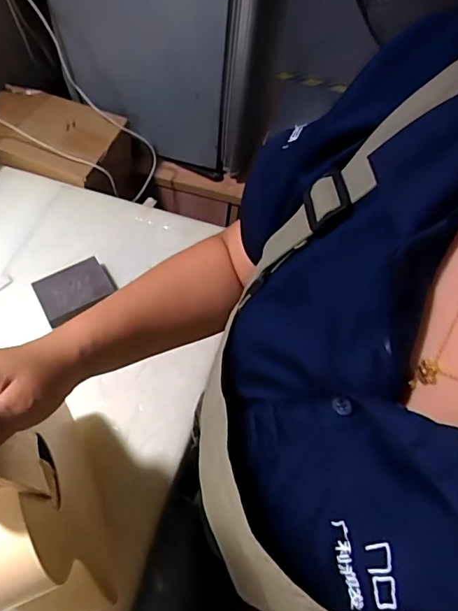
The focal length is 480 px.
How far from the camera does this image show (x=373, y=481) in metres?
0.218

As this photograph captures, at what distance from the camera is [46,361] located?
0.897 feet

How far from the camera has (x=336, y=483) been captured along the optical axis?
0.231 metres

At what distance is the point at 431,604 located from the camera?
191 millimetres

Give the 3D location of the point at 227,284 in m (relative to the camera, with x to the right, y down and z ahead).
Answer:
(-0.003, -0.018, 0.398)

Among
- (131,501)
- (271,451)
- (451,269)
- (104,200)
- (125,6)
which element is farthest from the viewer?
(125,6)

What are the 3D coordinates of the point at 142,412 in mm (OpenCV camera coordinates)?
(-108, 130, 583)

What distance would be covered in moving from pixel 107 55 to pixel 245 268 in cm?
69.7

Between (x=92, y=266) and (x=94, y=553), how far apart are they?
353 millimetres

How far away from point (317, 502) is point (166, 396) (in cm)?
38.0

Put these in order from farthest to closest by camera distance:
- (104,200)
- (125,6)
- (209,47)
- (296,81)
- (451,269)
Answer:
1. (296,81)
2. (209,47)
3. (125,6)
4. (104,200)
5. (451,269)

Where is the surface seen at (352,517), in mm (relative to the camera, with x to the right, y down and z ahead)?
(53, 93, 223)

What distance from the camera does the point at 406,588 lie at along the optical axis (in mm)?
198

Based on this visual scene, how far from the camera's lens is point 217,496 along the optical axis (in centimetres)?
29.2

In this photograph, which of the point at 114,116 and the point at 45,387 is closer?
the point at 45,387

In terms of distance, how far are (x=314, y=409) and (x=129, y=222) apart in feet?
1.817

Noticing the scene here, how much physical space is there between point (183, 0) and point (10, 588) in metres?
0.953

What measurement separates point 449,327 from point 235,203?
817mm

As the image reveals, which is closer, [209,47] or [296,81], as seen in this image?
[209,47]

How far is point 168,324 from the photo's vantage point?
36.9 centimetres

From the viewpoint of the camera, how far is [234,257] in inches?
15.76

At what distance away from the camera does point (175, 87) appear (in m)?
0.968

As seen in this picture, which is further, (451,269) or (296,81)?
(296,81)
